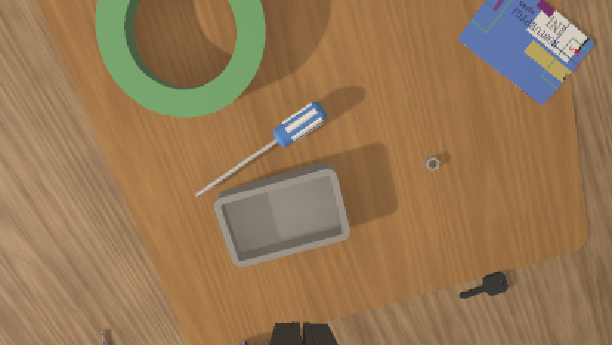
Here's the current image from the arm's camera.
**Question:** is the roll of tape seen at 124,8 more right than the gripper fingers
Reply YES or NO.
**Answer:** NO

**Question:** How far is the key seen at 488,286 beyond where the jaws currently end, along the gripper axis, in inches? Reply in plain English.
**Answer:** It's 9.7 in.

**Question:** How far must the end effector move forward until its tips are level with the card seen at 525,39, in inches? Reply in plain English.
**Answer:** Around 9.9 in forward.

